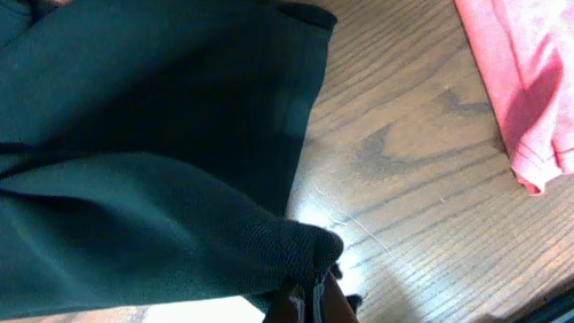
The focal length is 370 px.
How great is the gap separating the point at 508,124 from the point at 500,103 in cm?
1.8

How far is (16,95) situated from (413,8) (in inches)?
11.51

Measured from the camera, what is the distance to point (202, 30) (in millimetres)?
267

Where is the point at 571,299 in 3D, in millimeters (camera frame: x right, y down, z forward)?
(242, 117, 299)

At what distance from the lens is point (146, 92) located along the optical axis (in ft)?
0.893

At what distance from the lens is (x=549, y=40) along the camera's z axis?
0.899ft

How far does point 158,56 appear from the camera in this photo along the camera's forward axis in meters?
0.268

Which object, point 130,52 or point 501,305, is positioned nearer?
point 130,52

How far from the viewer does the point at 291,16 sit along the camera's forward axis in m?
0.271

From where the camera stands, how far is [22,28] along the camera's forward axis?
263mm

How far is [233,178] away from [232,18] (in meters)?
0.114

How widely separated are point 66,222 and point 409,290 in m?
0.261

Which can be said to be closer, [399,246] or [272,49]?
[272,49]

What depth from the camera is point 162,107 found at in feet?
0.900

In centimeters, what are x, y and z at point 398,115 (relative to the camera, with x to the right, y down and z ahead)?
(8.7, -3.6, 28.6)

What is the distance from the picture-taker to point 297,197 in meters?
0.291

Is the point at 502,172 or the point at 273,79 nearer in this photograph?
the point at 273,79

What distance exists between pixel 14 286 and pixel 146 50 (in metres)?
0.192

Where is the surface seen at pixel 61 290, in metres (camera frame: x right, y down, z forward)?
(-0.157, 0.090, 0.265)

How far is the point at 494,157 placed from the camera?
293 mm

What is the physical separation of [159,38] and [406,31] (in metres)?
0.181
